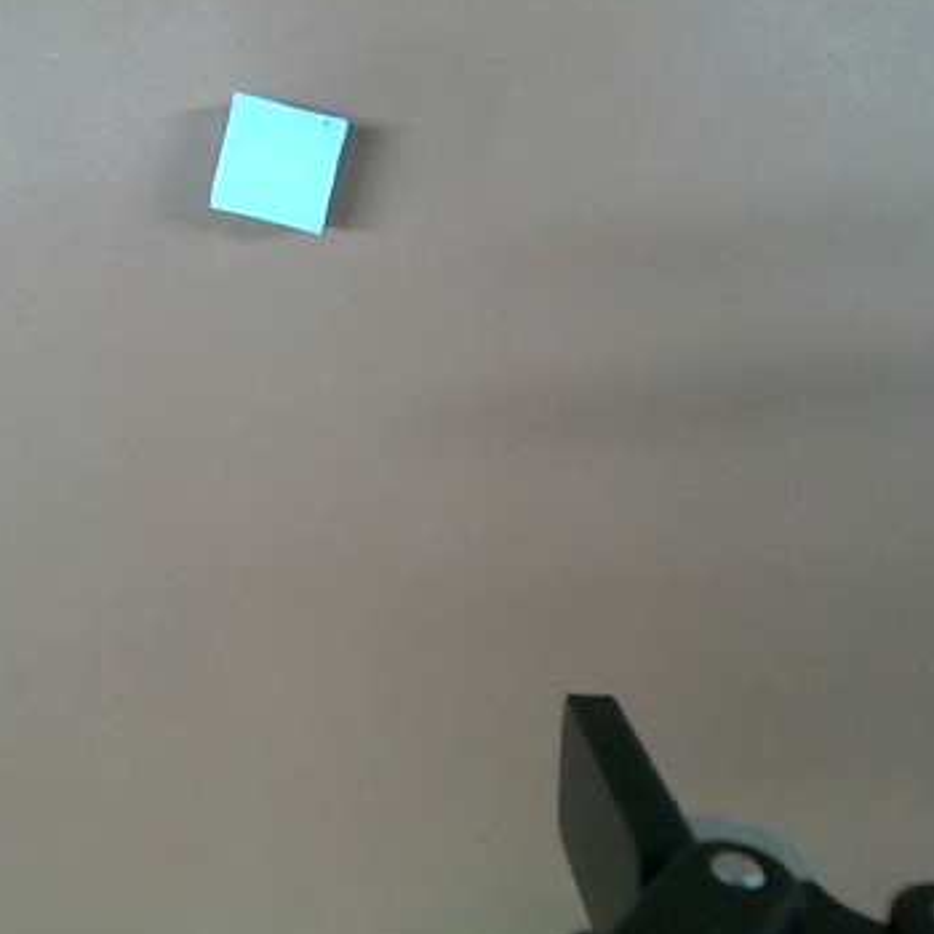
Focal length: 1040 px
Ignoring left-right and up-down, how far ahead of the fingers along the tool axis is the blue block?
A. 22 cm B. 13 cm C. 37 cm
C
